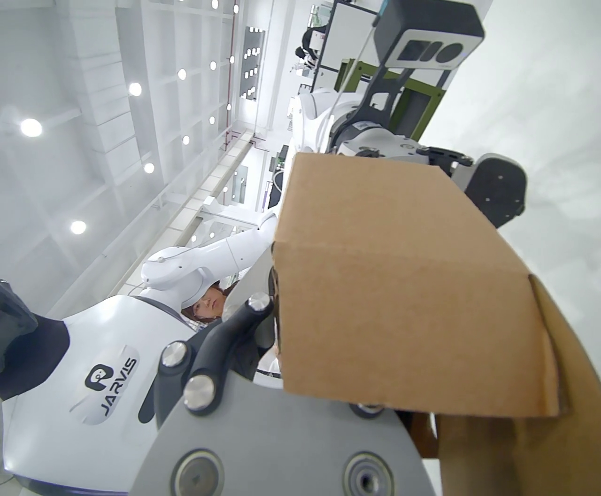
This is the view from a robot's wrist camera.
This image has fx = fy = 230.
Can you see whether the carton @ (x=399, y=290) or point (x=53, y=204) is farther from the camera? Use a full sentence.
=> Given the carton @ (x=399, y=290) and point (x=53, y=204), the farther one from the lens is point (x=53, y=204).
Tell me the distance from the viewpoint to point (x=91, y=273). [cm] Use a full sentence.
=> The estimated depth of point (x=91, y=273) from the camera is 390 centimetres.
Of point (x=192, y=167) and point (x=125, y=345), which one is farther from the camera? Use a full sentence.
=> Of point (x=125, y=345) and point (x=192, y=167), the one with the larger depth is point (x=192, y=167).
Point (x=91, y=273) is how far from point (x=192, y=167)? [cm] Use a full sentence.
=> Point (x=192, y=167) and point (x=91, y=273) sit about 337 centimetres from each other.
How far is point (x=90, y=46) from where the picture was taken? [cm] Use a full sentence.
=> From the lens, point (x=90, y=46) is about 308 centimetres away.
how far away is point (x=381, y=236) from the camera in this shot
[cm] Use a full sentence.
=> Along the camera's viewing axis, point (x=381, y=236) is 7 centimetres out.
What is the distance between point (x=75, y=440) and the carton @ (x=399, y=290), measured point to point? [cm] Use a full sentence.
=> Going straight from point (x=75, y=440) to the carton @ (x=399, y=290) covers 42 centimetres.
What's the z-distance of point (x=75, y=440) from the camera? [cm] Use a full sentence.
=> Measured from the camera, point (x=75, y=440) is 23 centimetres away.
